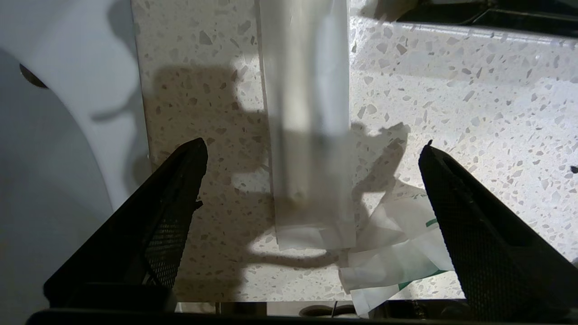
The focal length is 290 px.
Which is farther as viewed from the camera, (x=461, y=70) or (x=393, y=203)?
(x=393, y=203)

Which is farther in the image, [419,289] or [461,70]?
[419,289]

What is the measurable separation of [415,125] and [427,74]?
0.078 feet

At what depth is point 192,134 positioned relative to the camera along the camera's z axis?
13.4cm

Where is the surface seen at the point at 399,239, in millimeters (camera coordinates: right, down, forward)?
(53, 36, 143)

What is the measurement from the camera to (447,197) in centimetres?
9.9

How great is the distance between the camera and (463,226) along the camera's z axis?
90mm

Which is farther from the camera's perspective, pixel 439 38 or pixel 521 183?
pixel 521 183

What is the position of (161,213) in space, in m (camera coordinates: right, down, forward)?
(-0.036, 0.013, 0.082)

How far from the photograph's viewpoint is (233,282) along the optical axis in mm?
175

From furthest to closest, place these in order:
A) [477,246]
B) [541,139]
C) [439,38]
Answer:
1. [541,139]
2. [439,38]
3. [477,246]

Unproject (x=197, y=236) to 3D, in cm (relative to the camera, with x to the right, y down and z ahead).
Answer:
(-5.0, 3.8, 15.9)

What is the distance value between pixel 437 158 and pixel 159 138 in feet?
0.38

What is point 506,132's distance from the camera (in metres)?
0.14

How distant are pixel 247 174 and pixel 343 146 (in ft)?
0.16

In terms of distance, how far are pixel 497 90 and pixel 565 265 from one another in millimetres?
93

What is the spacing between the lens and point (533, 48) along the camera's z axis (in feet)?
0.42

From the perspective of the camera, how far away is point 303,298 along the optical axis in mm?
185

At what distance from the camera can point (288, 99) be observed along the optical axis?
0.427ft

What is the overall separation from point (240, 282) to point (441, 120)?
0.464ft

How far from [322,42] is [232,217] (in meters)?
0.10

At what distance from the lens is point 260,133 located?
136mm

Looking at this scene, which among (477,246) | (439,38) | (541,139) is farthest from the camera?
(541,139)
